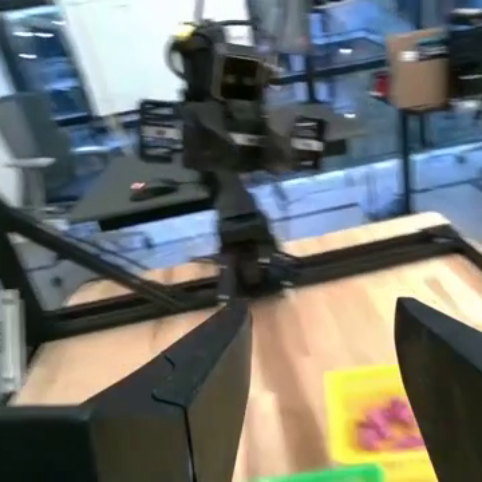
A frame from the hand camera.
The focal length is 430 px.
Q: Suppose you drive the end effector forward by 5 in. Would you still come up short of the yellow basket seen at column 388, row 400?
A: Yes
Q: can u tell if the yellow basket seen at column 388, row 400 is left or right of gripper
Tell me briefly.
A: The yellow basket seen at column 388, row 400 lies to the gripper's right.
